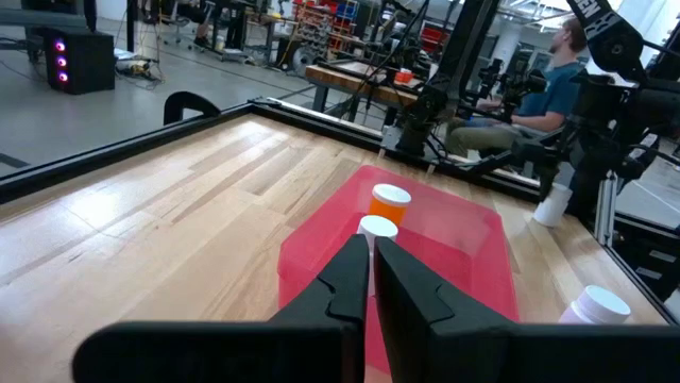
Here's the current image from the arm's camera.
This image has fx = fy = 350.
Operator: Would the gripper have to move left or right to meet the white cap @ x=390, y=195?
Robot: right
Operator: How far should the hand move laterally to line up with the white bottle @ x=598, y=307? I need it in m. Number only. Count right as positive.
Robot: +0.212
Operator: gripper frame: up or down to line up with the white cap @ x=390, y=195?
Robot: down
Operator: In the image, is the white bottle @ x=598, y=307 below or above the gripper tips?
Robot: below
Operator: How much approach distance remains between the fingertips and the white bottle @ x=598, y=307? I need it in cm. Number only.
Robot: 15.0
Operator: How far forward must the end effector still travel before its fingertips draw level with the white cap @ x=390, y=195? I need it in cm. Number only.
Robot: 27.1
